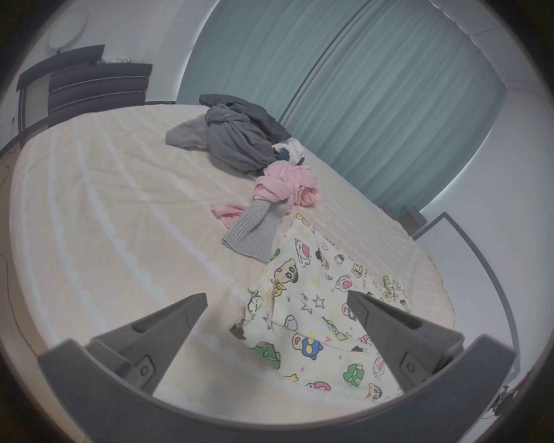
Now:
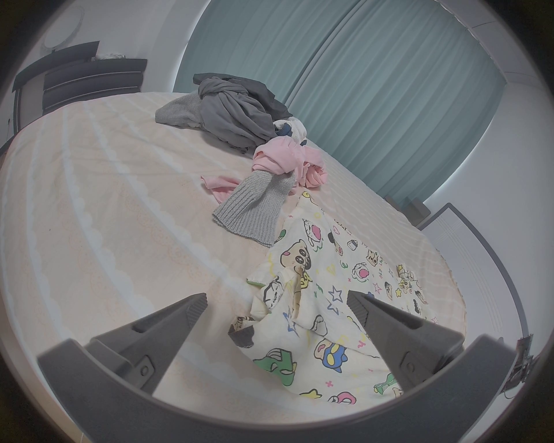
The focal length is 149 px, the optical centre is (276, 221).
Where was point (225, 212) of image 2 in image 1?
[232, 237]
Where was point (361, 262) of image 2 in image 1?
[346, 274]
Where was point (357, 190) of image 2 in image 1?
[352, 202]
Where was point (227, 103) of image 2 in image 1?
[231, 132]
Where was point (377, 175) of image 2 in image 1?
[375, 184]
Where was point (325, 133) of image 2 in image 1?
[325, 143]
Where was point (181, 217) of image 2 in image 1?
[198, 240]
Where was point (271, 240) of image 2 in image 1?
[268, 258]
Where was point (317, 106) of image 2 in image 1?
[318, 116]
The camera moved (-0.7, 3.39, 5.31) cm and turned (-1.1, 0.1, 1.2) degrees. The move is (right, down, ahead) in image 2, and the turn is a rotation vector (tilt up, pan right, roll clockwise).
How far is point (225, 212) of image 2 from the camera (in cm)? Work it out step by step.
In image 1: (232, 237)
Lens distortion: small
Without the rotation = (232, 237) rotated by (1.1, -0.1, -1.2) degrees = (232, 235)
Shift in y = 235 - 212 = 23 px
Pixels from centre = 235 - 221 = 14 px
Depth = (focal length * move down - pixels from centre * move ahead) / shift = (149 * 3.39 - 14 * 5.31) / 23 = (505.11 - 74.34) / 23 = 430.77 / 23 = 18.7 cm
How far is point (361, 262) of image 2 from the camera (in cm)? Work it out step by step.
In image 1: (346, 274)
Lens distortion: too large to triangulate
Depth: about 28.5 cm
